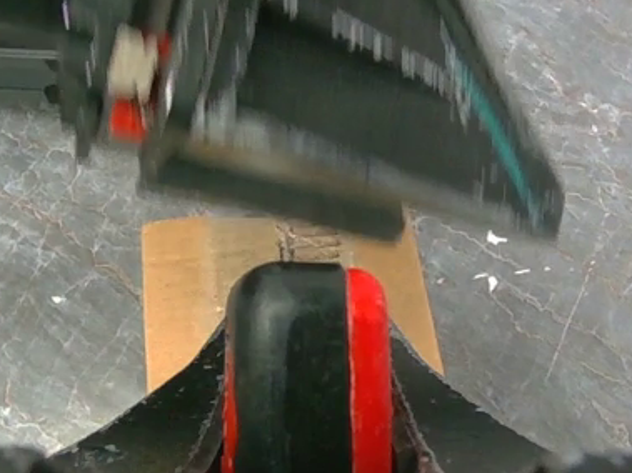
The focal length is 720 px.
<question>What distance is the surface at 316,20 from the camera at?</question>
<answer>11.8 centimetres</answer>
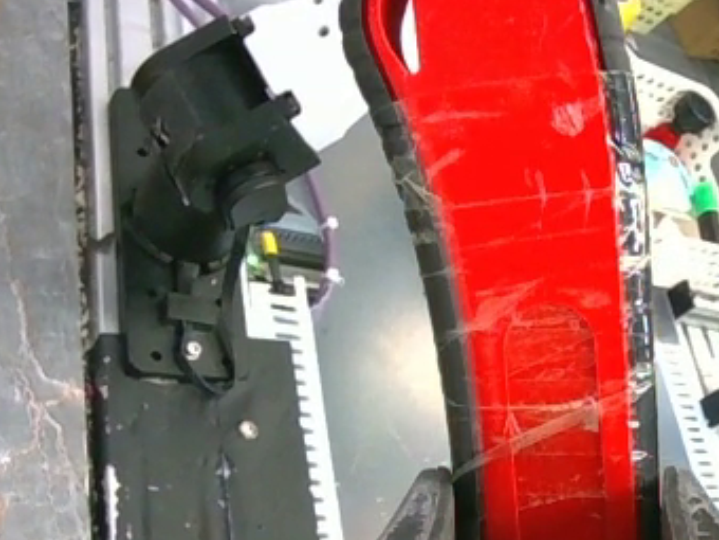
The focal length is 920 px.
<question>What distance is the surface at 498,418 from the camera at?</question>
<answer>13.0 centimetres</answer>
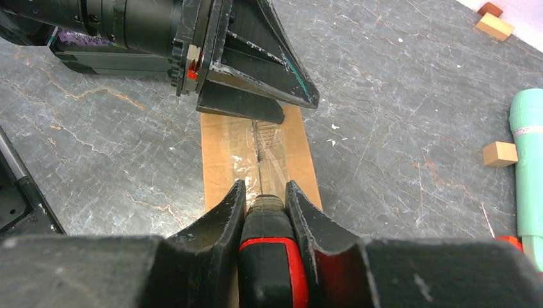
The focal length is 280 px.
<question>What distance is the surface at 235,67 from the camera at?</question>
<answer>17.0 centimetres</answer>
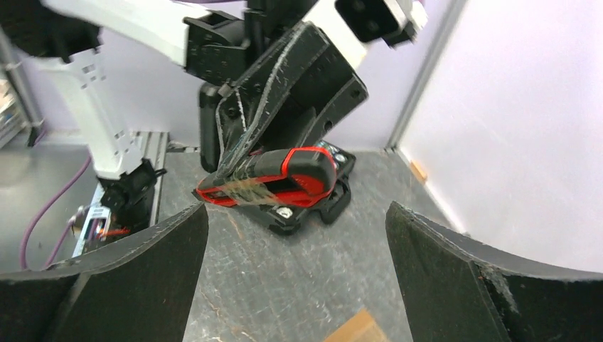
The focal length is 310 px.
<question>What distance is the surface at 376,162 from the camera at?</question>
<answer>94.1 centimetres</answer>
